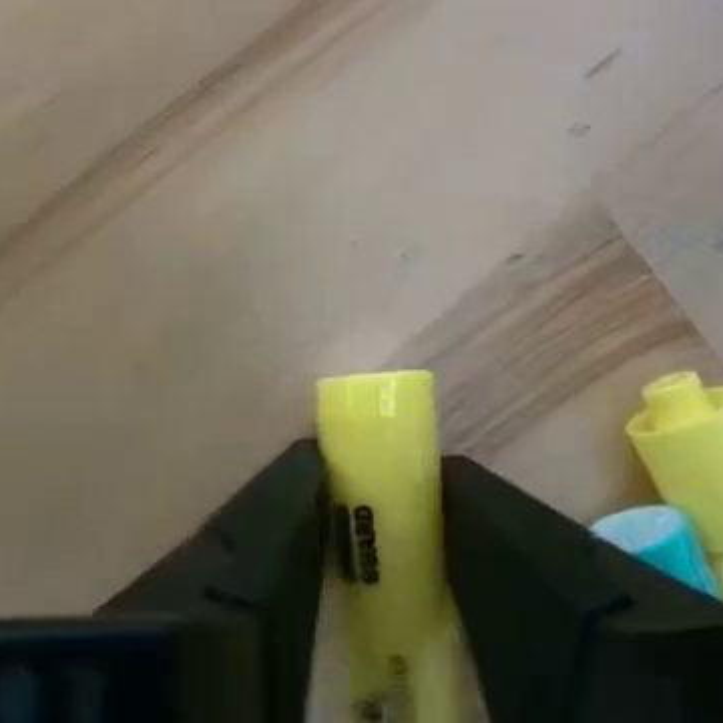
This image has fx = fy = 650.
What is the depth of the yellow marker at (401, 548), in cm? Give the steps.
Actual size ≈ 1.4 cm
Edge pixels: (340, 555), (441, 544)
Apparent size = √((441 − 340)² + (555 − 544)²) = 102 px
Distance = focal length × actual size / apparent size = 650 × 1.4 / 102 = 8.9 cm
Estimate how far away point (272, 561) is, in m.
0.07
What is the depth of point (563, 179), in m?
0.10
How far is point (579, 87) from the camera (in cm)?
10.3
